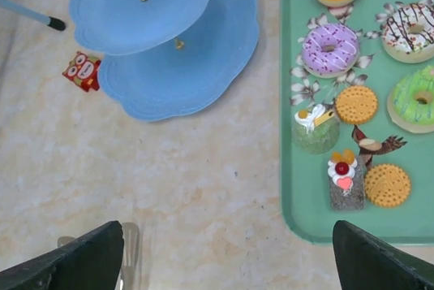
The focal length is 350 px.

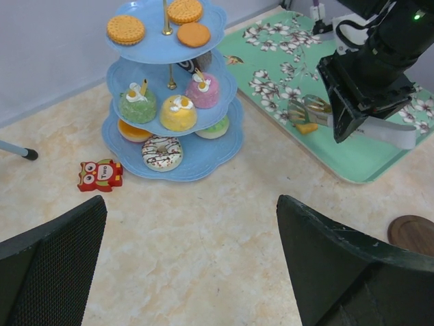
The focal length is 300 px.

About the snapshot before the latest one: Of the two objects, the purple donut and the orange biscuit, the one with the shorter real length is the orange biscuit.
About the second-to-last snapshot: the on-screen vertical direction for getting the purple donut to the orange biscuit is down
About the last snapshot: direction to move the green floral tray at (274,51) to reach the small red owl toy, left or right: left
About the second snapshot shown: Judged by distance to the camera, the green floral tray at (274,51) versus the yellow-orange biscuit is farther.
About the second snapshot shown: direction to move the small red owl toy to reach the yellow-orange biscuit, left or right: right
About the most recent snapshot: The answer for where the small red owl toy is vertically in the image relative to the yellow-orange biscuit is down.
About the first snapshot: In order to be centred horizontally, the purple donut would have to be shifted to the left.
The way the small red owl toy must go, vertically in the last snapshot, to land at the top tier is up.
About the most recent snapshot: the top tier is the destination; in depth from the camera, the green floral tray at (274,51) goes closer
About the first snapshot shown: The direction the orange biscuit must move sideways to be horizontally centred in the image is left.
